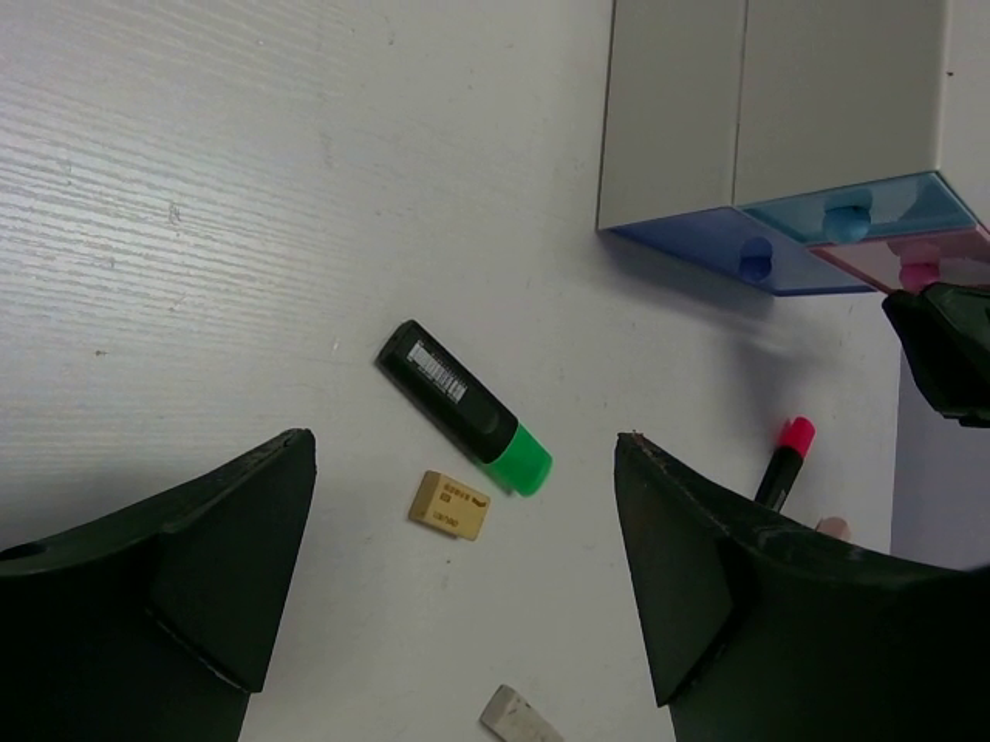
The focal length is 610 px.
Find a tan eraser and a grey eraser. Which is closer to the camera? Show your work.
Tan eraser: pixel (449, 506), depth ≈ 26.9 cm
Grey eraser: pixel (511, 718), depth ≈ 29.9 cm
Comparison: 26.9 < 29.9
Closer to the camera: tan eraser
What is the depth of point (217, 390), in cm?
21.6
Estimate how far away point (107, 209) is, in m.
0.193
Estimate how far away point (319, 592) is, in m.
0.243
